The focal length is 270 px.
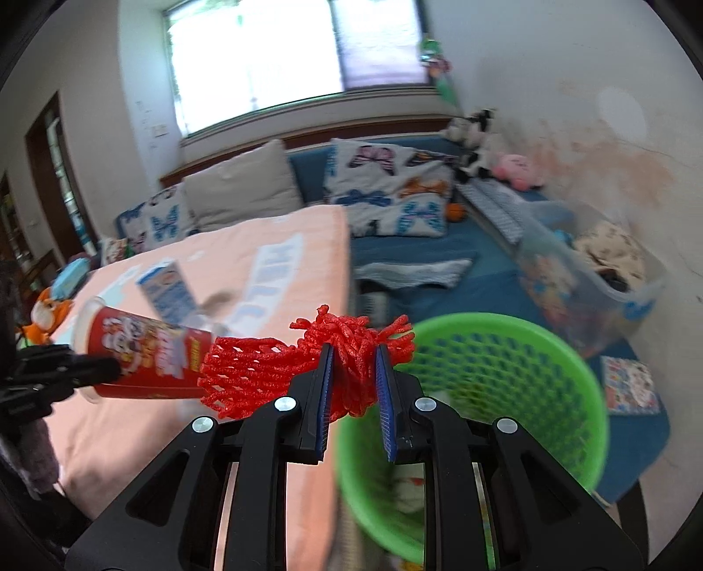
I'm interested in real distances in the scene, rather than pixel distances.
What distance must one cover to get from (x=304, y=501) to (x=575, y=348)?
26.11 inches

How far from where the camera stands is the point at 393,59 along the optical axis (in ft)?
4.864

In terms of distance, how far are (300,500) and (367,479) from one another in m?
0.061

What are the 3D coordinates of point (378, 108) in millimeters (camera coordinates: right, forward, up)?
(182, 1664, 1264)

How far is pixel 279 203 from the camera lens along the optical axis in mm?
1189

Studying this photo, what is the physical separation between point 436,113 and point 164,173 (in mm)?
2050

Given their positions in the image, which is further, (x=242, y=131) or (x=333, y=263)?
(x=242, y=131)

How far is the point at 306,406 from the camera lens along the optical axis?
8.0cm

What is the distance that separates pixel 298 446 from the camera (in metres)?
0.064

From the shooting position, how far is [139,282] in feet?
0.890

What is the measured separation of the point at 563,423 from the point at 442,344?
189 mm

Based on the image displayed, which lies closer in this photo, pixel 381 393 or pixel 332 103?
pixel 381 393

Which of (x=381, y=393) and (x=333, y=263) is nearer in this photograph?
(x=381, y=393)

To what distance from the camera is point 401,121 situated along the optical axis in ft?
4.537

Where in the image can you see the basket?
(571, 431)

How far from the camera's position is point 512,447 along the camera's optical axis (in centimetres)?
5.6

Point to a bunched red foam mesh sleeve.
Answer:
(273, 374)

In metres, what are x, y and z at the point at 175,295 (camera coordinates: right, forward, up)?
(-0.241, 0.311, -0.017)

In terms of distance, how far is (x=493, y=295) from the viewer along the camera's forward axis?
2.399 ft
